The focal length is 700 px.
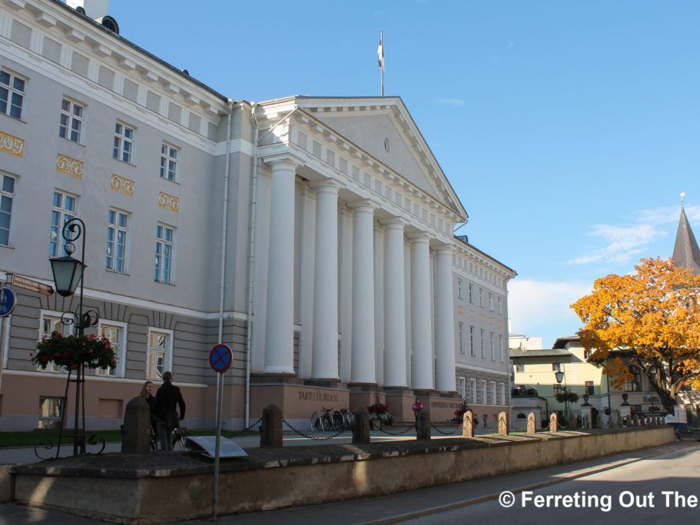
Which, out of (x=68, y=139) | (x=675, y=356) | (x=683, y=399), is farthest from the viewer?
(x=683, y=399)

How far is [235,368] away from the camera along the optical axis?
1059 inches

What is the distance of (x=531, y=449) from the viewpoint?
2017 cm

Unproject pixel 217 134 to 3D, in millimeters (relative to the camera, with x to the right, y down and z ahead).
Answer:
(-5443, -5257, 29047)

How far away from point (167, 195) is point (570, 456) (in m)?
17.2

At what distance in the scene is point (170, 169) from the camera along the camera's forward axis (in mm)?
27106

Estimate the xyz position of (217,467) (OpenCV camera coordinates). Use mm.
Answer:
(-1809, 2794, 9599)

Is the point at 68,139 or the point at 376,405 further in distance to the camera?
the point at 376,405

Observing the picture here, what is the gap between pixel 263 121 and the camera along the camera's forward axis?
29.4 m

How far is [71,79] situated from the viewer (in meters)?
23.0

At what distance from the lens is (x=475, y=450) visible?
1694cm

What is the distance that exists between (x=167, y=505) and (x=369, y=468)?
4.73 meters

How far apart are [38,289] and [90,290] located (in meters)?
13.7

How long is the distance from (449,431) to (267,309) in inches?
466

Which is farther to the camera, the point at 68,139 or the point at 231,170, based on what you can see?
the point at 231,170

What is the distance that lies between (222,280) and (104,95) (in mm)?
7923

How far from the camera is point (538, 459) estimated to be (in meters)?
20.7

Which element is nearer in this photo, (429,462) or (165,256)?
(429,462)

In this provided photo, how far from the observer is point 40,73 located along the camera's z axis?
2200 cm

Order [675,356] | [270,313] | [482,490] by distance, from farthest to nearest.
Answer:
[675,356] → [270,313] → [482,490]

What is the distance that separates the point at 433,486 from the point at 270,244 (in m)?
15.2

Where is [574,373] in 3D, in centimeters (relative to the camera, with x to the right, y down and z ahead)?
(2469, 1226, 7679)

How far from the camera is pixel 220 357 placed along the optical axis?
405 inches
